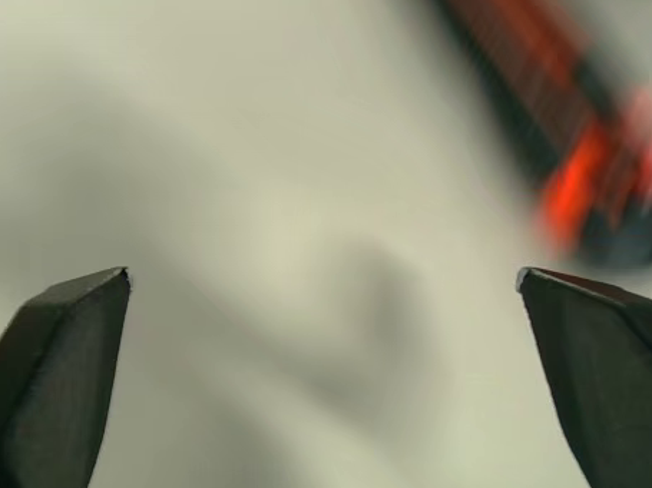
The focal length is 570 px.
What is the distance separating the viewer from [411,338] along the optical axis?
0.135m

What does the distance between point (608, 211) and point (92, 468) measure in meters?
0.129

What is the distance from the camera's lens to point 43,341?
0.217ft

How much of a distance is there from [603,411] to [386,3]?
0.117 meters

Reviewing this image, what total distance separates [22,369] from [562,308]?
0.079 m

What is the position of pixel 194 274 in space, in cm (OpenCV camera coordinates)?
(-3.1, 0.7, 13.1)

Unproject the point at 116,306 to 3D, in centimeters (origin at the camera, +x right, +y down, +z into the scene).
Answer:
(-3.5, 1.0, 9.1)

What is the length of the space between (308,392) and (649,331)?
2.95 inches

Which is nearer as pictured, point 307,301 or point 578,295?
point 578,295

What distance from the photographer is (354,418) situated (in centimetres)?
13.0

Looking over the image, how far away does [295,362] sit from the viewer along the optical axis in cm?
13.1

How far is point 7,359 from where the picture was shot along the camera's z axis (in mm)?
64

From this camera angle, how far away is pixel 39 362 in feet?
0.208

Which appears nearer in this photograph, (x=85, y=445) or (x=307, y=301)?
(x=85, y=445)

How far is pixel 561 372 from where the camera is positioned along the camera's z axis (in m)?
0.092

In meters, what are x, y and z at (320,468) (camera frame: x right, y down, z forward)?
(-0.001, 0.050, 0.126)

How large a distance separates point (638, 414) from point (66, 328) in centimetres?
7.4

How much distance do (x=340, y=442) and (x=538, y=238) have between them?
7.0 centimetres

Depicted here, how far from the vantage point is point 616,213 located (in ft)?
0.473

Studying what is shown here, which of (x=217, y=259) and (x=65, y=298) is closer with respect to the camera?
(x=65, y=298)

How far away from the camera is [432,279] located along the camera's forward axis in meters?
0.139
